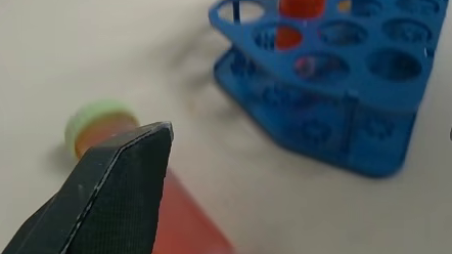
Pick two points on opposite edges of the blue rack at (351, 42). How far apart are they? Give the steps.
Actual span: about 13.0 cm
Endpoints: (211, 6), (432, 64)
Span in pixels = sqrt((432 - 211)^2 + (64 - 6)^2) = 228 px
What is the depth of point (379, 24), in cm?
23.1
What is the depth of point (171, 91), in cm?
24.9
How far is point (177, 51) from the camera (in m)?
0.281
